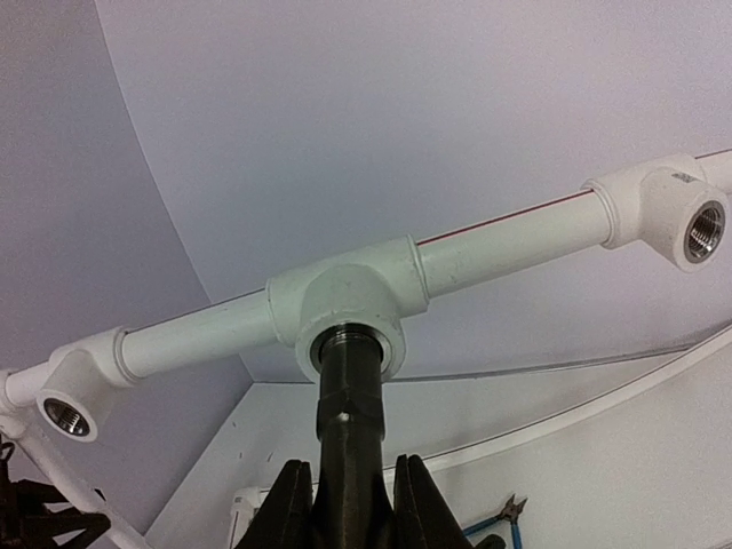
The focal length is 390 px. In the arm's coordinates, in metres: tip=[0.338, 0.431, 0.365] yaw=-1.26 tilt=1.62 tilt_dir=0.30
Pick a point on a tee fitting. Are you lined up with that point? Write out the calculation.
Tee fitting: at (349, 297)
Spot straight below the gripper: (355, 475)
Offset right in the image ≈ 0.007 m
Offset up in the image ≈ 0.050 m
Image right, in the arm's axes = (cos(yaw), sin(yaw)) = (cos(-1.26), sin(-1.26)) = (0.306, -0.952)
Image up, in the arm's axes = (-sin(yaw), cos(yaw)) = (0.952, 0.306)
Move = offset right * image right + offset up * image up = 0.007 * (0.306, -0.952) + 0.050 * (0.952, 0.306) = (0.050, 0.009) m
Target = tip + move = (0.338, 0.431) + (0.050, 0.009) = (0.388, 0.440) m
Length of the move = sqrt(0.050^2 + 0.009^2) = 0.051 m
Lined up (within 0.02 m)? 0.051 >= 0.02, so no
